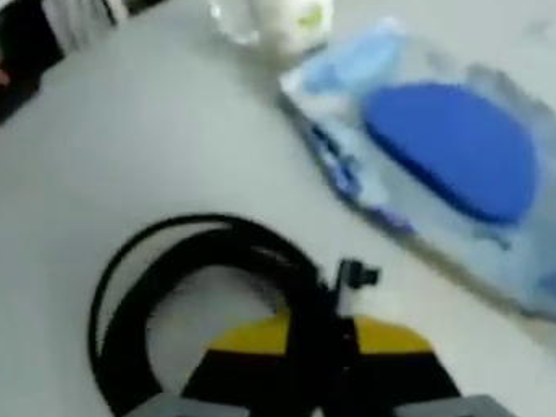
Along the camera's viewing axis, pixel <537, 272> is 11.1 cm out.
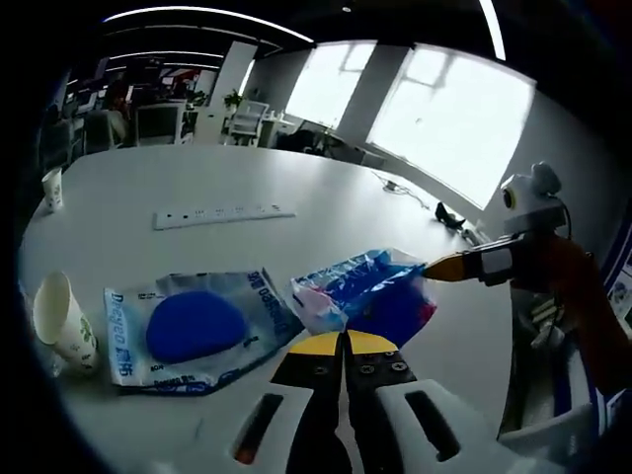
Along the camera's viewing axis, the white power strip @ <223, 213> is 34.3 cm out.
